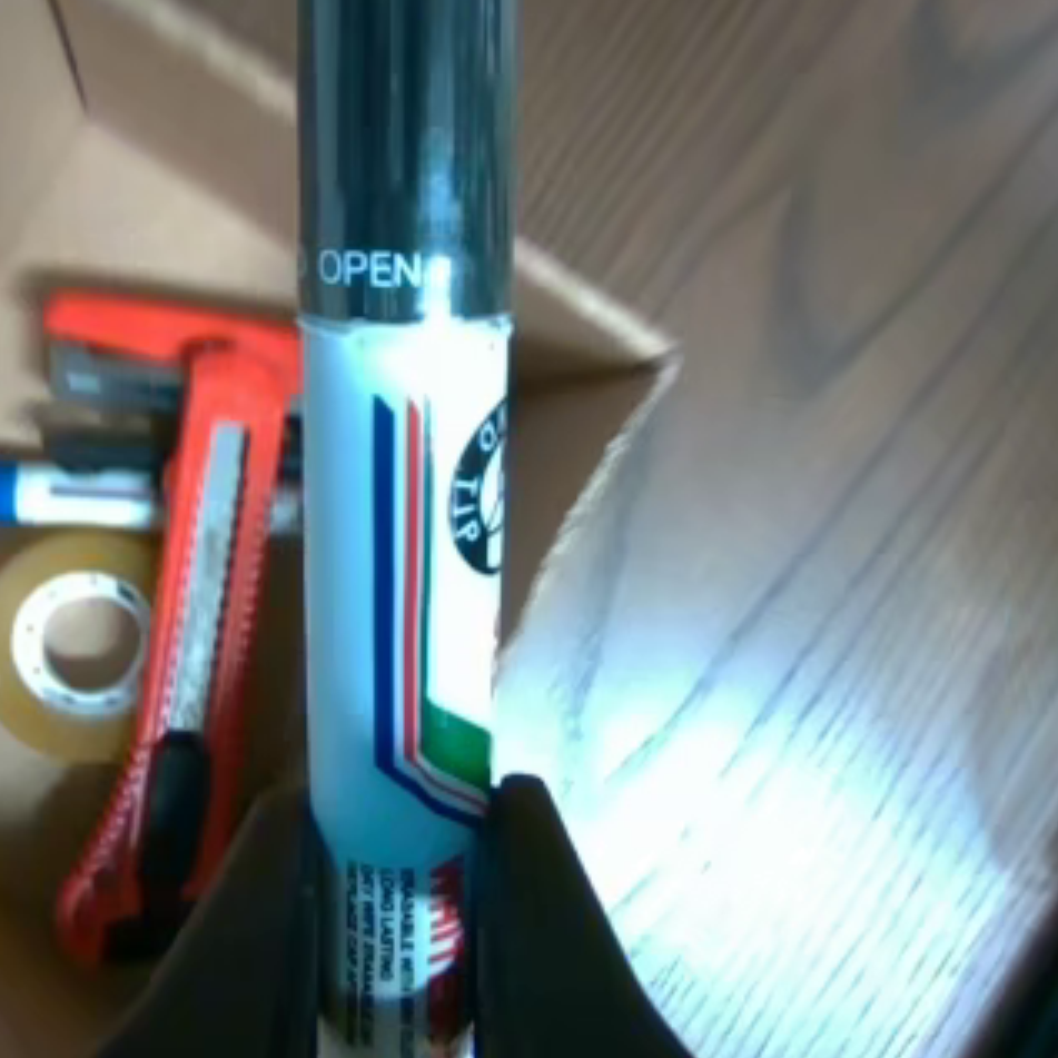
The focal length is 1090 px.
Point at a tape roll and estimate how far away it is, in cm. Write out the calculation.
Pixel: (85, 565)
Endpoints: (42, 750), (73, 532)
Span in pixels = √((73 − 42)² + (750 − 532)²) = 220 px
Real span ≈ 5.4 cm
Distance from the camera = focal length × real span / span in pixels = 1090 × 5.4 / 220 = 26.8 cm
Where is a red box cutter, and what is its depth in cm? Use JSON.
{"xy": [158, 842], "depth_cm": 25.8}
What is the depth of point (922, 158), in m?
0.324
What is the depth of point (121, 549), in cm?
26.9
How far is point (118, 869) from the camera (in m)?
0.259
